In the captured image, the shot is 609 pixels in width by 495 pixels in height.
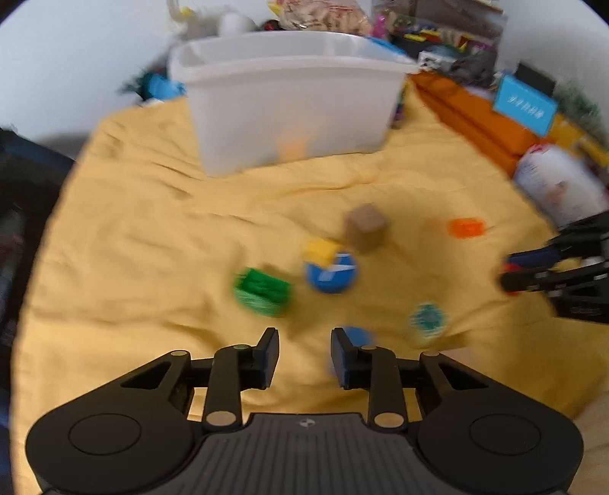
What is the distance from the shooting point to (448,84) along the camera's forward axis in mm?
388

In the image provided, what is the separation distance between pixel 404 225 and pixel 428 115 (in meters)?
0.314

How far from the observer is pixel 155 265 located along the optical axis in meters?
0.215

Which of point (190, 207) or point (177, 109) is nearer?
point (190, 207)

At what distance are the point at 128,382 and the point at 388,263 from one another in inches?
8.20

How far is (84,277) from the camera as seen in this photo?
0.203 meters

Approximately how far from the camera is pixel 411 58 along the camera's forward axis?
532mm

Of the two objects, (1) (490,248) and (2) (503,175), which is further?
(2) (503,175)

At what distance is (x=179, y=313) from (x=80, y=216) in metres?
0.201

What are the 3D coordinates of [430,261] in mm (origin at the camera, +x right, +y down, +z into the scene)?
(111, -8, 234)

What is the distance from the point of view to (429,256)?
23.7 centimetres

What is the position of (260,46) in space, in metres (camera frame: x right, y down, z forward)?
(-0.061, -0.309, 0.298)

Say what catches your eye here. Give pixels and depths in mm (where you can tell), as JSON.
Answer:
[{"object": "yellow block", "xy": [321, 249], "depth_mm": 211}, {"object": "blue round block", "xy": [330, 272], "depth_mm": 216}, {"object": "brown wooden cube", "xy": [365, 227], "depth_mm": 222}, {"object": "green brick", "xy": [263, 291], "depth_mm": 197}, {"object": "blurred blue brick", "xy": [356, 336]}]

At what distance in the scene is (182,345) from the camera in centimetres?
17.0

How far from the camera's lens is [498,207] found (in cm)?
28.9

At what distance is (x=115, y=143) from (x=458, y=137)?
1.774ft

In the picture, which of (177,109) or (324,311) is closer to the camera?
(324,311)

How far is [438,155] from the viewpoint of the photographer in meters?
0.343
